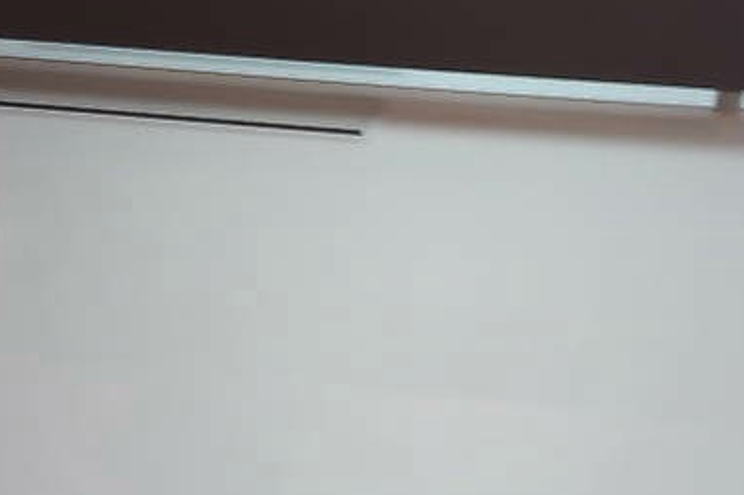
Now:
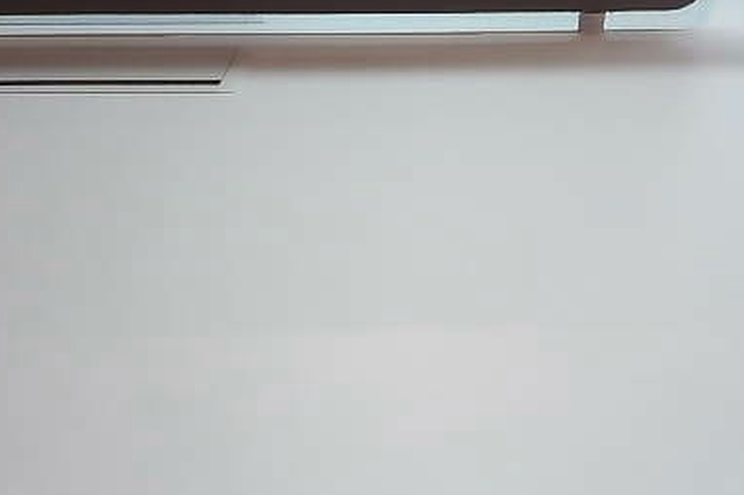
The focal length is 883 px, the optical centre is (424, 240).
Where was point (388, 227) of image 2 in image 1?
[510, 297]
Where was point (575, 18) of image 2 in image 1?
[712, 95]
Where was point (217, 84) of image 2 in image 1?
[356, 134]
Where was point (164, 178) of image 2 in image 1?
[299, 224]
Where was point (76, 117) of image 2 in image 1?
[222, 155]
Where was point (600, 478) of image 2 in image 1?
out of view
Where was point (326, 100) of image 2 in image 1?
[456, 159]
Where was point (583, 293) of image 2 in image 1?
[705, 390]
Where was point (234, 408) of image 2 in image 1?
[353, 468]
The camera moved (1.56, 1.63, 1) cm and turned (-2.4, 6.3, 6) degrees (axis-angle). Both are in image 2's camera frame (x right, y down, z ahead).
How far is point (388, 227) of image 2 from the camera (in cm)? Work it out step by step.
Match in image 1: (510, 297)
Lens distortion: small
With the camera's turn undone = (510, 297) rotated by (2.4, -6.3, -6) degrees = (416, 256)
Shift in y = 256 − 227 = 29 px
Pixels from centre = 256 − 240 = 16 px
Depth = (focal length × move down − pixels from centre × move ahead) / shift = (883 × 1.63 − 16 × 1) / 29 = (1439.29 − 16) / 29 = 1423.29 / 29 = 49.1 cm
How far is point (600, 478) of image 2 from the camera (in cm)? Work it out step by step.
Match in image 1: out of view, so can't triangulate
Depth by eye ≈ 32.4 cm
